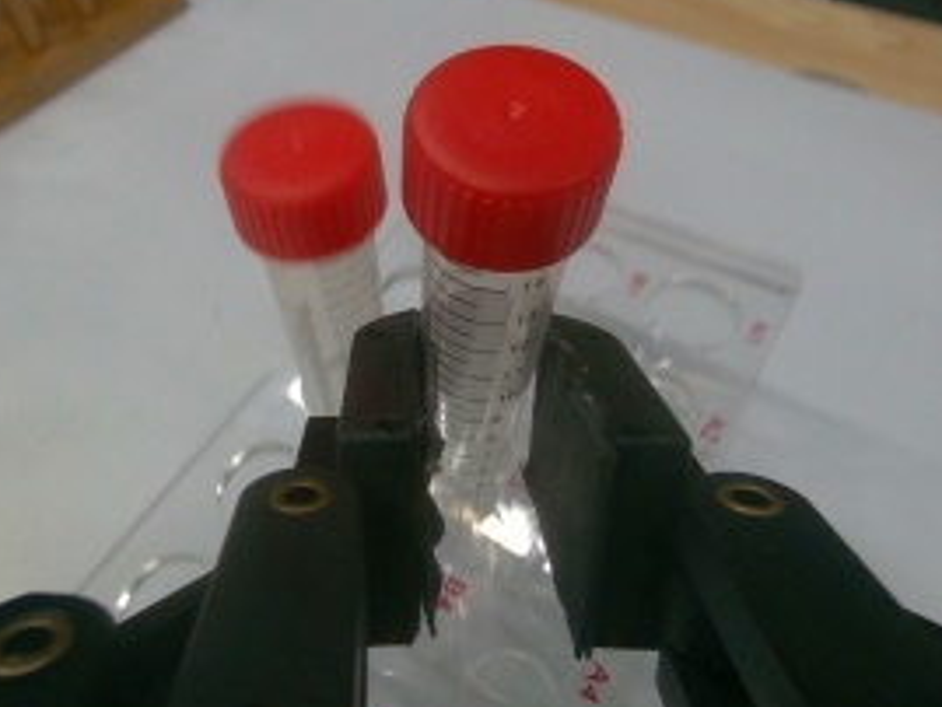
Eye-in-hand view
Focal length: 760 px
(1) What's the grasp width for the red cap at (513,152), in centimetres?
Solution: 1.6
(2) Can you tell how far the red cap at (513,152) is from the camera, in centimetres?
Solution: 5.7
